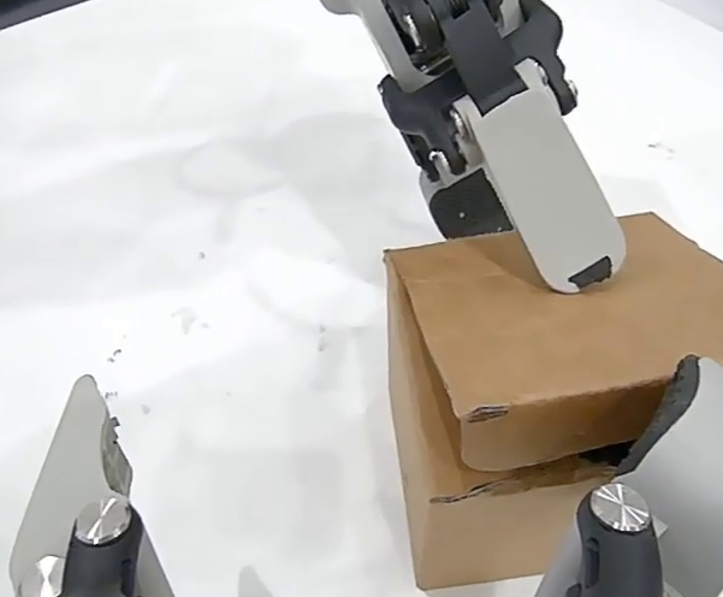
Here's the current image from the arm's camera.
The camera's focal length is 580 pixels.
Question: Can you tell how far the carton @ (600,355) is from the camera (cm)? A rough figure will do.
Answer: 12 cm.

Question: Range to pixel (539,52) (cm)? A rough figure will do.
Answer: 15 cm.

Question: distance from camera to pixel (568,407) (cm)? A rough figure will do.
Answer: 11 cm.

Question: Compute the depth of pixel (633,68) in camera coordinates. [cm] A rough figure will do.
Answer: 37 cm.

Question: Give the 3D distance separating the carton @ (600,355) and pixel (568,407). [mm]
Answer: 16 mm.

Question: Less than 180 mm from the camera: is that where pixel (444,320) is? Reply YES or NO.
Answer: YES.

